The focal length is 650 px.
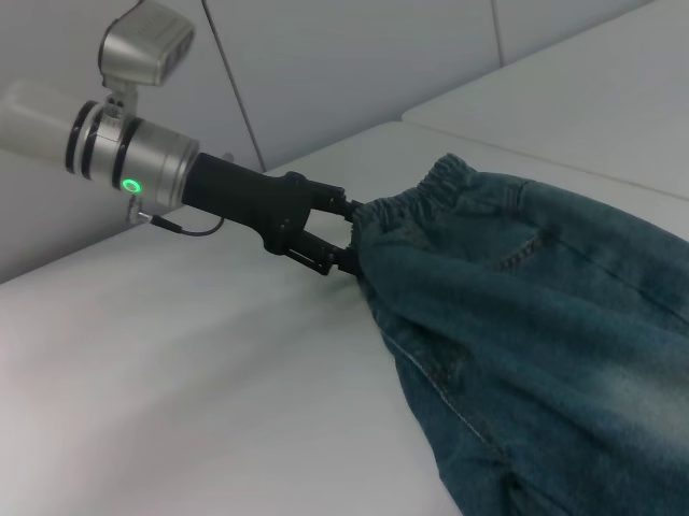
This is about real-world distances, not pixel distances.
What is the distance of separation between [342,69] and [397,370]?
0.55 metres

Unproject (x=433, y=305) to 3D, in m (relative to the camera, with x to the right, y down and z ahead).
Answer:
(0.056, 0.032, 0.446)

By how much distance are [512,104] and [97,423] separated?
0.59 m

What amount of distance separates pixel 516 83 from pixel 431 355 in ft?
1.86

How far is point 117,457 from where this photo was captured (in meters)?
0.42

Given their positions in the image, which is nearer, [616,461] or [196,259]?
[616,461]

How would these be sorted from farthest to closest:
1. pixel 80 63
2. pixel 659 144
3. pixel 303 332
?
1. pixel 80 63
2. pixel 659 144
3. pixel 303 332

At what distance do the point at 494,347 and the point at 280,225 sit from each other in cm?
18.8

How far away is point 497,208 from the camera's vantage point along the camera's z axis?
0.53m

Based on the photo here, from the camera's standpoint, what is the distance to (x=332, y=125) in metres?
0.87

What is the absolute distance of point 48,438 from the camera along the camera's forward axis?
18.06 inches

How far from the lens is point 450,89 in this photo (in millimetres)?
936

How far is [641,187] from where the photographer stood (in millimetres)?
533

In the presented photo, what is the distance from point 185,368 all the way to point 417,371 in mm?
185

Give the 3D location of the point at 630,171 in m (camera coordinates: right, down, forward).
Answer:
(0.238, -0.076, 0.562)

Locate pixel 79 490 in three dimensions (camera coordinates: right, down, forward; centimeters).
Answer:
(-16.6, 14.1, 40.2)

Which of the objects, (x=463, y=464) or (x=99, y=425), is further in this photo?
(x=99, y=425)

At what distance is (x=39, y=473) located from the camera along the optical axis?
0.43m

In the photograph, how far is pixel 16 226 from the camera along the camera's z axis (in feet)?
2.46

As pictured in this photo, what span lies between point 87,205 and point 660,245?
24.48 inches

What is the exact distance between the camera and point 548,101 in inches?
30.30

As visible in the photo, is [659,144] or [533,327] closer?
[533,327]

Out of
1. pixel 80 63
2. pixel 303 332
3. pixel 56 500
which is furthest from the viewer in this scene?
pixel 80 63
